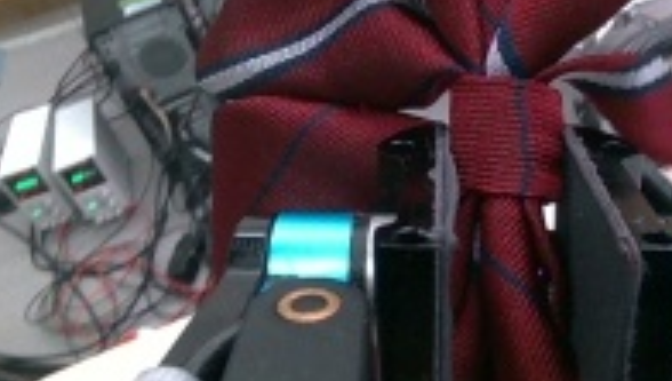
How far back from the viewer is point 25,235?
162.5cm

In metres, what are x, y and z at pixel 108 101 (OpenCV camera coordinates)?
(-0.526, -0.212, 1.820)

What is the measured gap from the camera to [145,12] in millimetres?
1323

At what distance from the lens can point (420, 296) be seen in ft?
0.251

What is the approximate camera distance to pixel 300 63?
0.101 m

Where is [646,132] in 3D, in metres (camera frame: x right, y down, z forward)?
(0.043, -0.008, 0.098)

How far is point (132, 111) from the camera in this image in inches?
56.37

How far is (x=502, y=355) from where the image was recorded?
9.1 cm

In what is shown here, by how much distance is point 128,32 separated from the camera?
1330 mm

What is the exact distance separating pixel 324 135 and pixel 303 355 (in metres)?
0.042

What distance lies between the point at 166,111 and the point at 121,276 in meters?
0.319

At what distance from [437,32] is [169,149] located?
1409mm

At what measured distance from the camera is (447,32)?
3.52 inches

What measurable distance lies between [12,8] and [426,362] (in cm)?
245.5

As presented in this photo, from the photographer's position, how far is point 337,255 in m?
0.080

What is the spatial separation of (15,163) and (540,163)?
1535mm

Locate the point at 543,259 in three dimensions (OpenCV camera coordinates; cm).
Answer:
(2.6, 0.8, 9.0)
